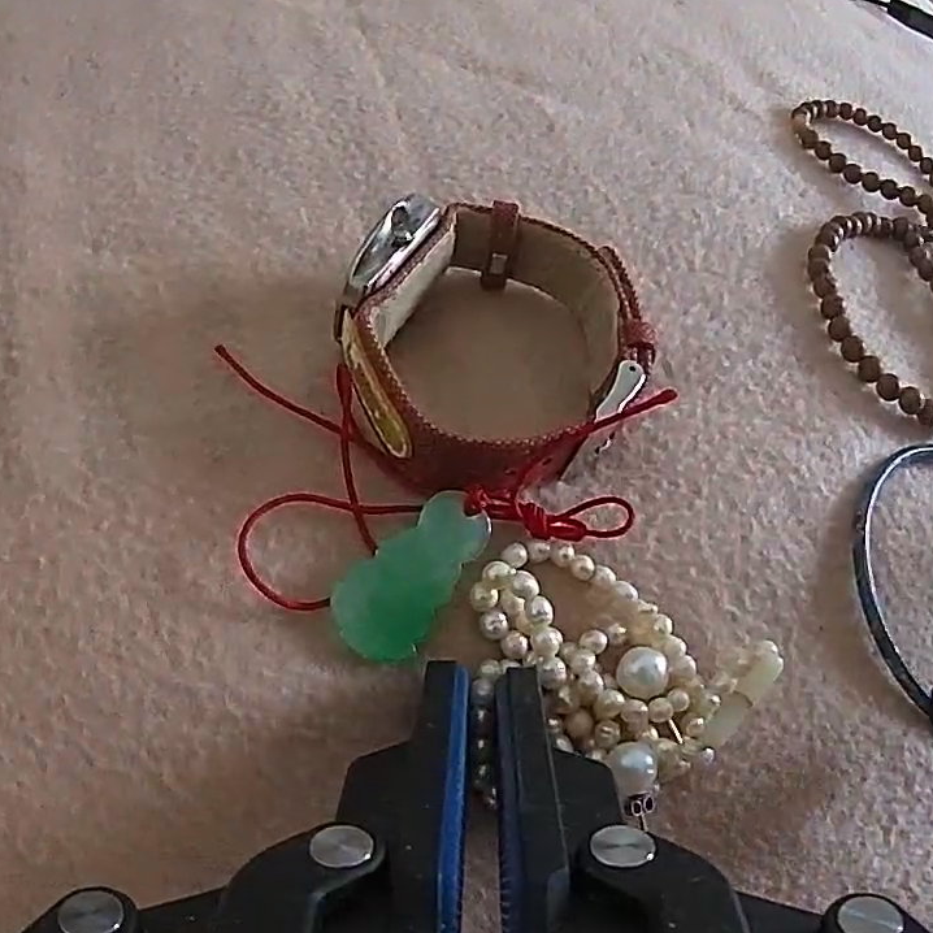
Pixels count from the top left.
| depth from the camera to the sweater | Not in this picture |
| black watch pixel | No black watch visible |
